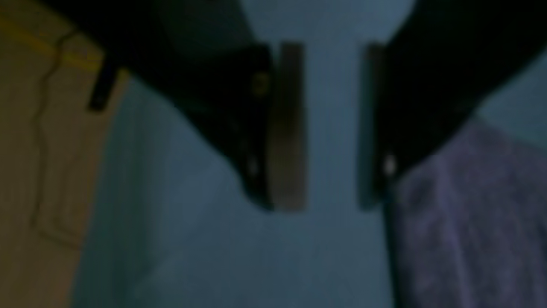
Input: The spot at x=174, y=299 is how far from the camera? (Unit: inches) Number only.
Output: 4.7
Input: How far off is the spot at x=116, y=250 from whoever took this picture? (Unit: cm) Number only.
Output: 12.2
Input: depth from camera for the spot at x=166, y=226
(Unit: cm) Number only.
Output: 12.8
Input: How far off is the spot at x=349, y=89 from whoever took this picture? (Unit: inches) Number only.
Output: 7.7
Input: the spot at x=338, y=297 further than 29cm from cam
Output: No.
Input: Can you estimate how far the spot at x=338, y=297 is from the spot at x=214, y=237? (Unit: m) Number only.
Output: 0.051
